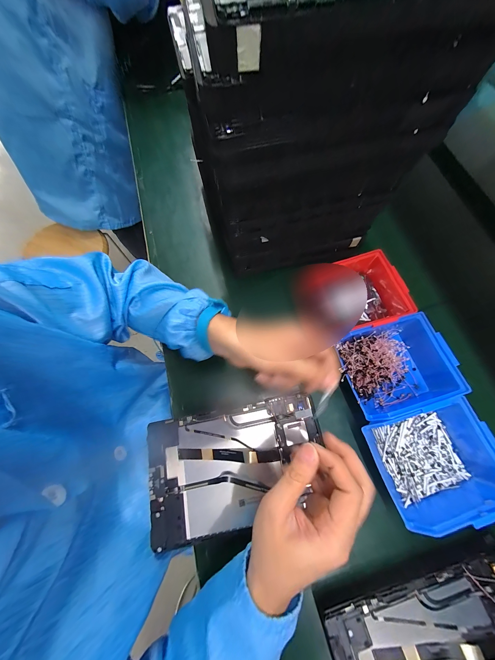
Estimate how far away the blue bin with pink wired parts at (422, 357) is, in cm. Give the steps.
Edges: (349, 384), (452, 353)
Actual span ≈ 16.4 cm
Apparent span = √((452 - 349)² + (384 - 353)²) = 108 px
Focal length ≈ 220 px
Depth = focal length × actual span / apparent span = 220 × 16.4 / 108 = 33.4 cm
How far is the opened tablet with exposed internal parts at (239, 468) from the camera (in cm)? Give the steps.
Edges: (148, 477), (321, 441)
Actual span ≈ 23.9 cm
Apparent span = √((321 - 148)² + (477 - 441)²) = 177 px
Depth = focal length × actual span / apparent span = 220 × 23.9 / 177 = 29.7 cm
